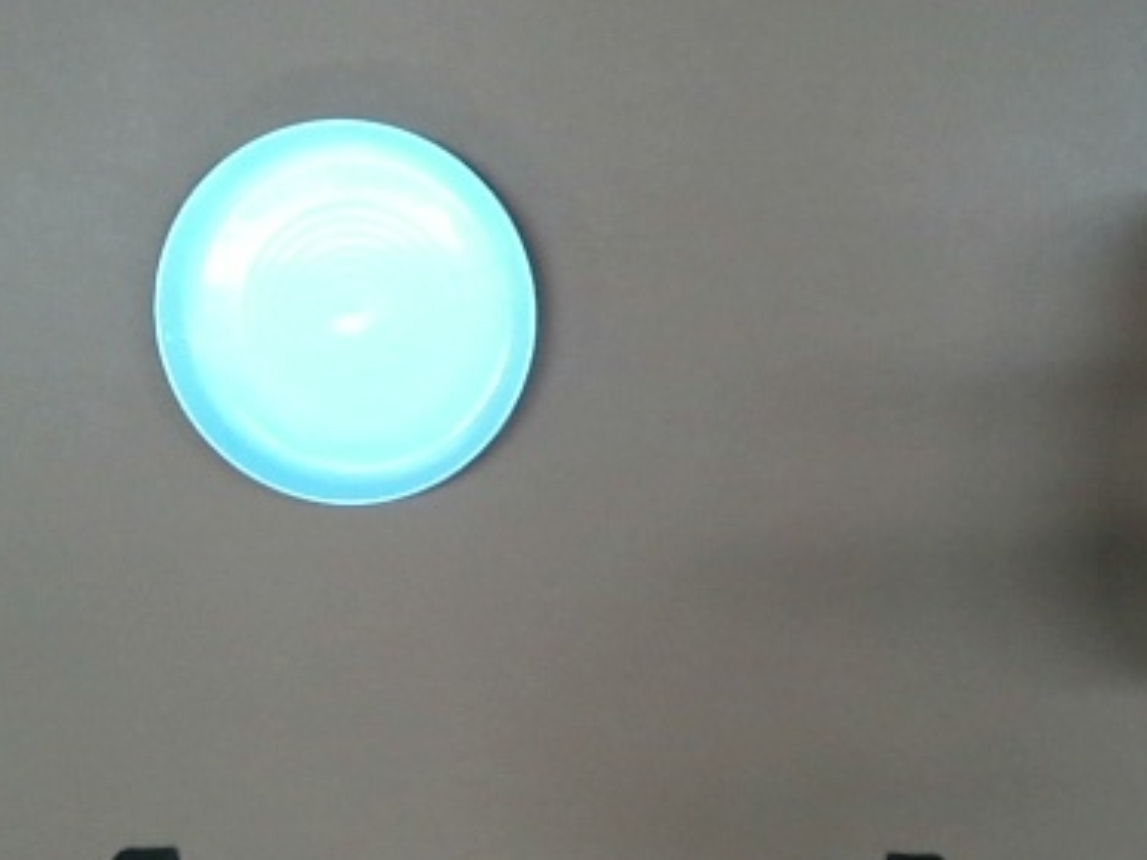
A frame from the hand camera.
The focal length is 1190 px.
Query: How wide is the blue plate from the gripper's point of view?
Result: Approximately 7.2 in.
